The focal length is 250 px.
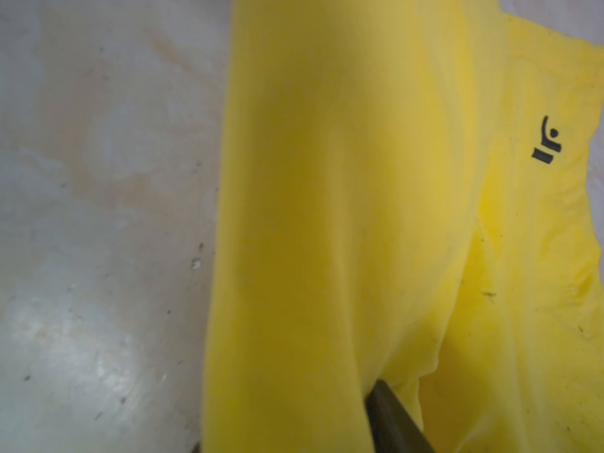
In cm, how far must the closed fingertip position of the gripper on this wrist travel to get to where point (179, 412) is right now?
5.5

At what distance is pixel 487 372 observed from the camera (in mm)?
132

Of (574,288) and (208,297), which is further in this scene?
(574,288)

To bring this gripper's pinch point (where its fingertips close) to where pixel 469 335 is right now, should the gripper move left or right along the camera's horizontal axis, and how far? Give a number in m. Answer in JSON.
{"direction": "right", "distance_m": 0.088}

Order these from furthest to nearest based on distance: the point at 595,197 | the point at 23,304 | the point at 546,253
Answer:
the point at 595,197
the point at 546,253
the point at 23,304

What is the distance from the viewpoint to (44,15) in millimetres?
98

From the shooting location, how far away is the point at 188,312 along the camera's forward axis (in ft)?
0.338

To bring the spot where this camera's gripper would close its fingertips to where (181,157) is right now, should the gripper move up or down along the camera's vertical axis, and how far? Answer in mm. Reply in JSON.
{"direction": "up", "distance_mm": 80}

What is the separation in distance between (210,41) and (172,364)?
12.7cm

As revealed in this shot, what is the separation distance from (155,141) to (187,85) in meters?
0.027

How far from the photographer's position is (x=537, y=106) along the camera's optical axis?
0.584 ft

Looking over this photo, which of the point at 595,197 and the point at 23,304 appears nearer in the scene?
the point at 23,304

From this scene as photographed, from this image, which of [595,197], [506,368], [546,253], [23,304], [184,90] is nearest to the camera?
[23,304]

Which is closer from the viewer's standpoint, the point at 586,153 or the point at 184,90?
the point at 184,90

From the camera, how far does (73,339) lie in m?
0.091

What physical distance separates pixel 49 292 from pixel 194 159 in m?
0.065

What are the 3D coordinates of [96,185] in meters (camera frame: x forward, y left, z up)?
(0.097, 0.075, 0.014)

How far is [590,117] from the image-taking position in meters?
0.197

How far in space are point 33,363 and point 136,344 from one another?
1.15 inches

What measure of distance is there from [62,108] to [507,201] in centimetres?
23.2

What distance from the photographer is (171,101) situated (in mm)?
108

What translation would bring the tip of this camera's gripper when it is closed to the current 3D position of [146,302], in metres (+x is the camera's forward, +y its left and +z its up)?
(0.006, 0.064, 0.027)

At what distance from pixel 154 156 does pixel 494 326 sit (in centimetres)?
19.2

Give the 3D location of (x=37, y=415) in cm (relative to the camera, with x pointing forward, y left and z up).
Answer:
(8.6, 8.8, -5.9)

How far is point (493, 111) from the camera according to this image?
15.9 centimetres

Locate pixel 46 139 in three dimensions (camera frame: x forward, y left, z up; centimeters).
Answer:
(9.4, 8.9, 2.8)

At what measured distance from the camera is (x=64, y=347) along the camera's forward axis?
90mm
